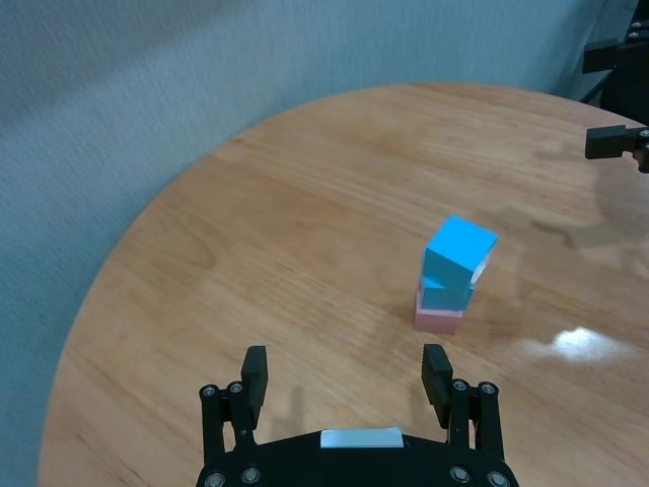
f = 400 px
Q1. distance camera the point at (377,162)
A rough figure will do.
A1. 40cm

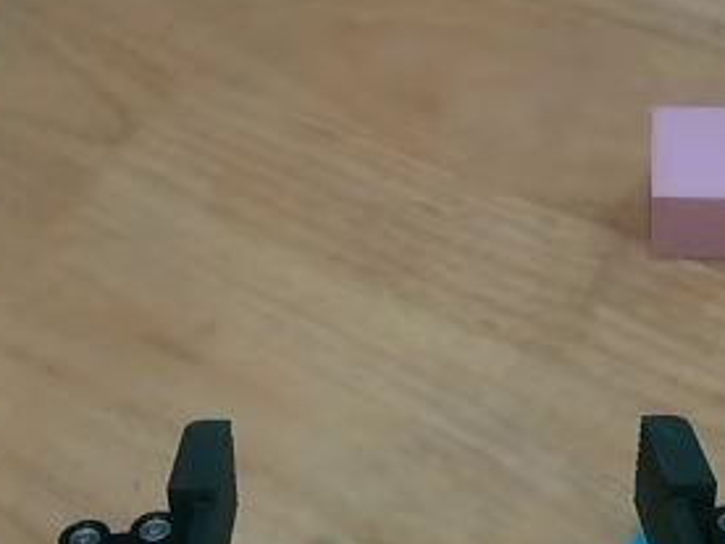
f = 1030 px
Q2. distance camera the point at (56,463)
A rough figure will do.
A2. 29cm

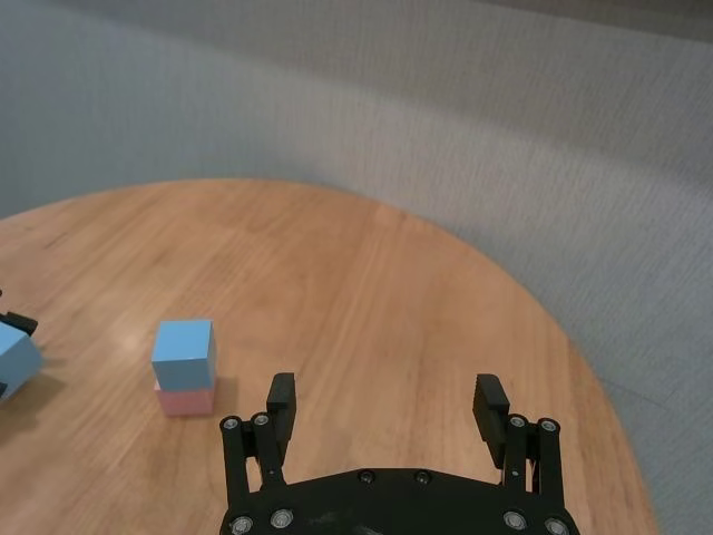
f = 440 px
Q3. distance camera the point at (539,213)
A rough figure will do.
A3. 41cm

